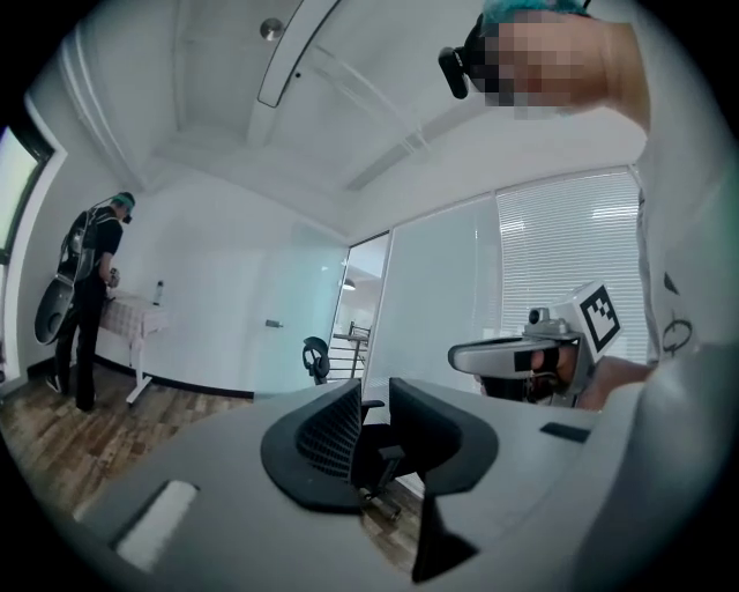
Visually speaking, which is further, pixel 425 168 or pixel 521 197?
pixel 425 168

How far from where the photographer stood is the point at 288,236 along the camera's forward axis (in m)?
2.071

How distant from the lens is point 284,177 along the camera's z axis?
2.039 metres

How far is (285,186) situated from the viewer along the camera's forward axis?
2058 millimetres

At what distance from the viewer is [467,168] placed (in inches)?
51.30

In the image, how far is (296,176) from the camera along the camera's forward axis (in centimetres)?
214.5

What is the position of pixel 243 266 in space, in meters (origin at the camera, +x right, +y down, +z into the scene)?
(-1.483, -0.336, 1.740)

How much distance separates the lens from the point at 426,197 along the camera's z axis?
1.613 metres

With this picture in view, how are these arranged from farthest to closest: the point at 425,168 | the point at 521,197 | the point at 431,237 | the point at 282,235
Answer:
1. the point at 282,235
2. the point at 425,168
3. the point at 431,237
4. the point at 521,197

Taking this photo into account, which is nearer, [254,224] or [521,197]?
[521,197]

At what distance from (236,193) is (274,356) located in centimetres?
208.2

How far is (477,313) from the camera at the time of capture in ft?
3.443

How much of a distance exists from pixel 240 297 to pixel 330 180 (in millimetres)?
2189

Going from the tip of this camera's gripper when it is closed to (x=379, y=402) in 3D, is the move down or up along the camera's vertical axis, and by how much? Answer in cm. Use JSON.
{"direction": "down", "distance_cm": 78.7}

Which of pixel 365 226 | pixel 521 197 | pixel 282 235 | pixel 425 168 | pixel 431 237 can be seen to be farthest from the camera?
pixel 365 226

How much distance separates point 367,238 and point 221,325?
2069mm

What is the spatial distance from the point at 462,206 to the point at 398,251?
2.442 ft

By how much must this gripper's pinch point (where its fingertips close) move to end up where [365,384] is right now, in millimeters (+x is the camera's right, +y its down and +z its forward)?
(-70, 838, 1529)

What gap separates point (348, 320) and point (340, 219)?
1.590m

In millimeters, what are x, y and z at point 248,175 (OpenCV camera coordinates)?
(-1597, -1569, 1728)

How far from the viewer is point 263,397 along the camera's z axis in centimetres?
183.1

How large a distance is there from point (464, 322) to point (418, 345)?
1.343ft

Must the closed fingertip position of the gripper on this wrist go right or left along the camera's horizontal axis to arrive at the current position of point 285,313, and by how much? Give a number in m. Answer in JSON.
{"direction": "left", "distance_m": 1.073}

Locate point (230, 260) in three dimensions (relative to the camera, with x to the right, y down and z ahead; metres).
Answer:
(-1.604, -0.396, 1.650)

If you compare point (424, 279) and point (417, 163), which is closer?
point (424, 279)

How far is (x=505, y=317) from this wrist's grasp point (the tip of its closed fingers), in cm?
114.0

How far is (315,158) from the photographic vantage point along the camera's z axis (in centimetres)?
220.6
